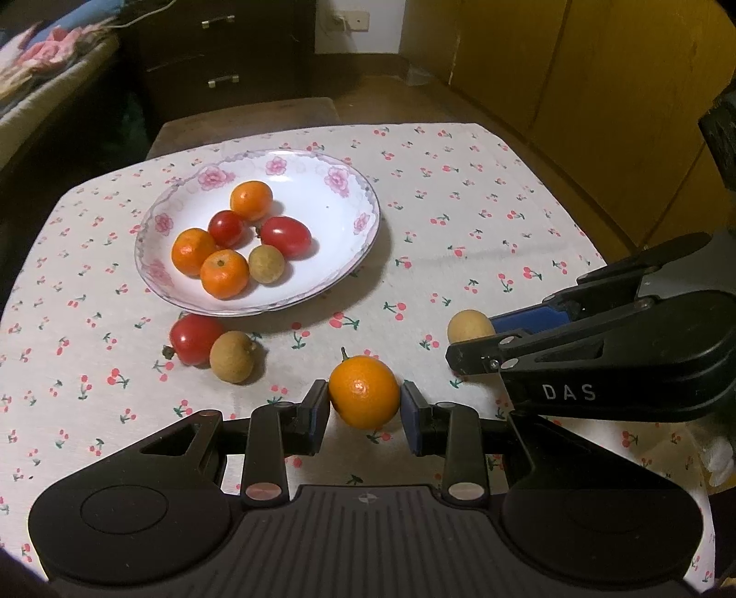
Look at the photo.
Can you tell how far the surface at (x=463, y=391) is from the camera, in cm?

20.4 centimeters.

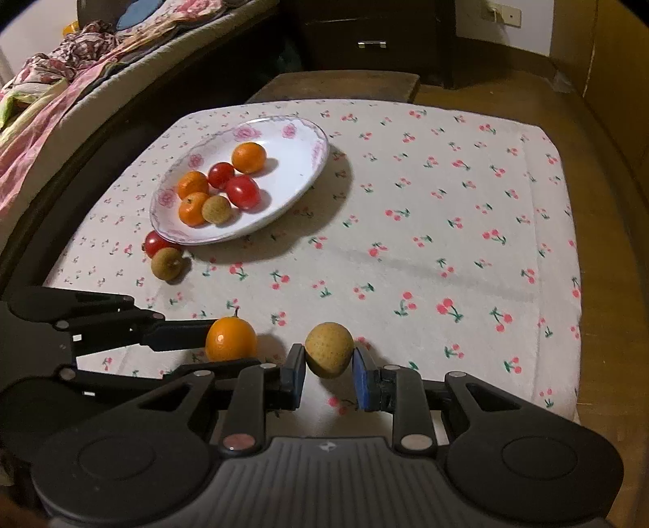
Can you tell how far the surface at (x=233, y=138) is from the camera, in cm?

31.7 centimeters.

